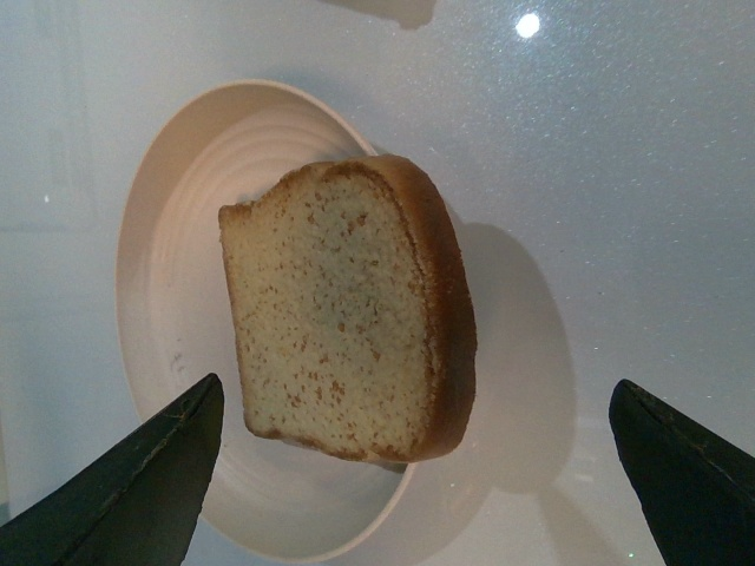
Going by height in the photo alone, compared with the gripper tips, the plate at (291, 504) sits lower.
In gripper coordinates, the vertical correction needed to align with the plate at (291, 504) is 13.9 cm down.
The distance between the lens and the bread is 15.6 cm.
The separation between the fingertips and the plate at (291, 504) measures 16.3 cm.
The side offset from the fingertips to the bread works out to 1.7 cm to the left.
